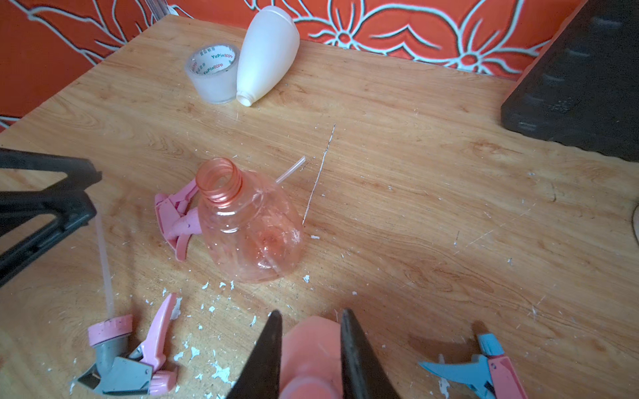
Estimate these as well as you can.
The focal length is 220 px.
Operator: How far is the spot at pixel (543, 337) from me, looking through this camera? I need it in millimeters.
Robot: about 198 millimeters
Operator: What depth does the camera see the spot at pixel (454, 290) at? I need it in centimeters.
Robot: about 22.1 centimeters
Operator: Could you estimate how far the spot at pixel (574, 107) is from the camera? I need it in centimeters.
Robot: about 24.5 centimeters
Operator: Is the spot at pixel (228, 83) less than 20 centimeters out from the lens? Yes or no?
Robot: no
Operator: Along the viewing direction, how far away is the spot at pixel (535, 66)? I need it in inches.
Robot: about 9.8 inches
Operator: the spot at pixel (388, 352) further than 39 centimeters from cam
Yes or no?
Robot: no
